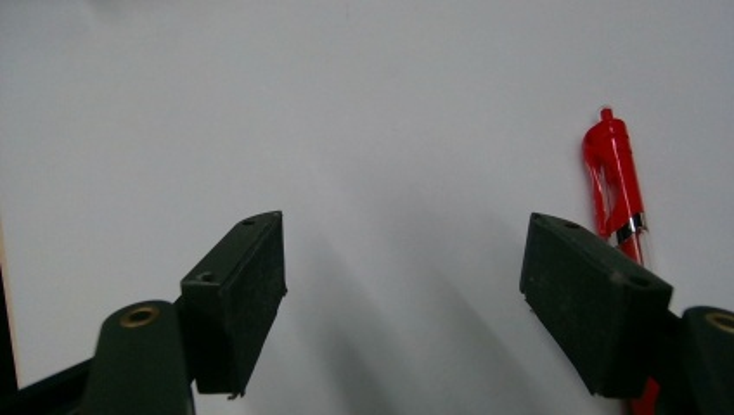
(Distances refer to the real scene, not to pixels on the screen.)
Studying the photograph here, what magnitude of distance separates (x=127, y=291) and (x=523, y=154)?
161mm

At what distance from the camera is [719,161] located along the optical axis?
0.462ft

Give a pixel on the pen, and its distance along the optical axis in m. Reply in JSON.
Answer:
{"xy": [613, 177], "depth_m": 0.134}

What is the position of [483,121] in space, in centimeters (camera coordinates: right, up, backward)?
(5.1, 3.7, -16.3)

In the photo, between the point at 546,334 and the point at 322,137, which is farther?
the point at 322,137

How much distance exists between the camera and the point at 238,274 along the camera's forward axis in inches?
2.70

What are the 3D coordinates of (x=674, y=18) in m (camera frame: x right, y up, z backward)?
(0.155, 0.095, -0.188)

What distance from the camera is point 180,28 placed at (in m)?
0.232

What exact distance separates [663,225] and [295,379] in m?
0.134

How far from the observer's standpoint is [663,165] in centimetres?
14.3

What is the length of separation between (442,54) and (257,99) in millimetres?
97

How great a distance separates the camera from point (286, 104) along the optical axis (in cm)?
18.3

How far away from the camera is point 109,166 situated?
174mm

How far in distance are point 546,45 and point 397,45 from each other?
0.075m

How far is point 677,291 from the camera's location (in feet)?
0.385

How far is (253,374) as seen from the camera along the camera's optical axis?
11.7 centimetres

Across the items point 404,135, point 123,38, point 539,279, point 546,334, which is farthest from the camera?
point 123,38

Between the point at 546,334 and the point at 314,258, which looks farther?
the point at 314,258
